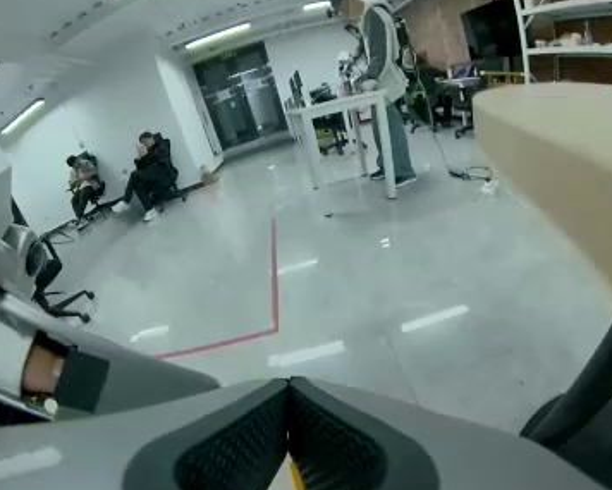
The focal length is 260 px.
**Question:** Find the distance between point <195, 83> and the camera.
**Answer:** Approximately 432 centimeters

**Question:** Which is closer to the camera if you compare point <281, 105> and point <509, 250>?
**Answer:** Point <509, 250>

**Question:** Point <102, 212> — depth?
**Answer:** Approximately 398 centimeters

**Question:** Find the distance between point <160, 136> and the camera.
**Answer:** Approximately 353 centimeters

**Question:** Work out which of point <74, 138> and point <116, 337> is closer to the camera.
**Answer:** Point <116, 337>

